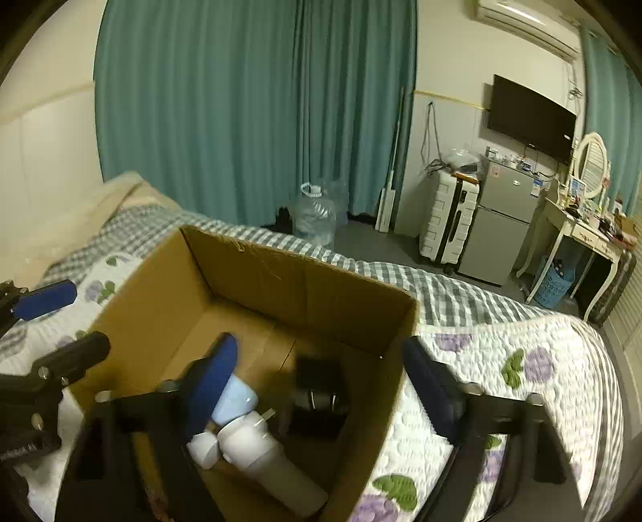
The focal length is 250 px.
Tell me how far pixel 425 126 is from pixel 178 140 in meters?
1.630

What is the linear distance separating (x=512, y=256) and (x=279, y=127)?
195.6 cm

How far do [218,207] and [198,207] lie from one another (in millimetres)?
155

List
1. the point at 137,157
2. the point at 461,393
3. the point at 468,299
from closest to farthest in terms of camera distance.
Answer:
the point at 461,393 < the point at 468,299 < the point at 137,157

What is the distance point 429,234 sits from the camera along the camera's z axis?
4.894ft

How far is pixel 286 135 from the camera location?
1.806 metres

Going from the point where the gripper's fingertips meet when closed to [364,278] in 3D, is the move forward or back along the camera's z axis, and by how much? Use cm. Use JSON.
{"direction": "forward", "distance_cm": 4.2}

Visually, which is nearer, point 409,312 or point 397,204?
point 409,312

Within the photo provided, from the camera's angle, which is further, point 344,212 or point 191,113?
point 344,212

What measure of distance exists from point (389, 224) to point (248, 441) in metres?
2.080

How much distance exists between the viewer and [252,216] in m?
1.742

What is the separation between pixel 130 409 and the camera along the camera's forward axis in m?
0.054

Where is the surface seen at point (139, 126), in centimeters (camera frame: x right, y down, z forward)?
(-80.7, -64.3, 74.3)

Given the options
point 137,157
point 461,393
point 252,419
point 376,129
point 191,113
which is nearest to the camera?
point 461,393

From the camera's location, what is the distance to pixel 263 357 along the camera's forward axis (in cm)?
24.1

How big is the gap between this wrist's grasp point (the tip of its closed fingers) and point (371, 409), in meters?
0.087

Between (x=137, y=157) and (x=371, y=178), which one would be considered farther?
(x=371, y=178)

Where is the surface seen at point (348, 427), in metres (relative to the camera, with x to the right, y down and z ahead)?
(0.026, 0.141, 0.190)

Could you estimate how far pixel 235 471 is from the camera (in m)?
0.148

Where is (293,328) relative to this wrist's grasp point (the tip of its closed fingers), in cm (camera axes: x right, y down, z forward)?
(-3.0, 2.6, 13.3)

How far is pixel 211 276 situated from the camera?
0.822 ft

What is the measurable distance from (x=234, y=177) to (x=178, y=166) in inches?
17.12

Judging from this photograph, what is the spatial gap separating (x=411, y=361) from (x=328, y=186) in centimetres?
190.1

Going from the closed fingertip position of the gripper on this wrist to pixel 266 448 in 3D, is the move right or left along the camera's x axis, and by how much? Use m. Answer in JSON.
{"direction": "left", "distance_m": 0.042}

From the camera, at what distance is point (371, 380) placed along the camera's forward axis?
0.221m

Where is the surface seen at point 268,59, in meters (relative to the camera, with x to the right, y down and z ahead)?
(-0.360, -1.472, 1.238)

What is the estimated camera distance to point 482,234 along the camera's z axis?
1337mm
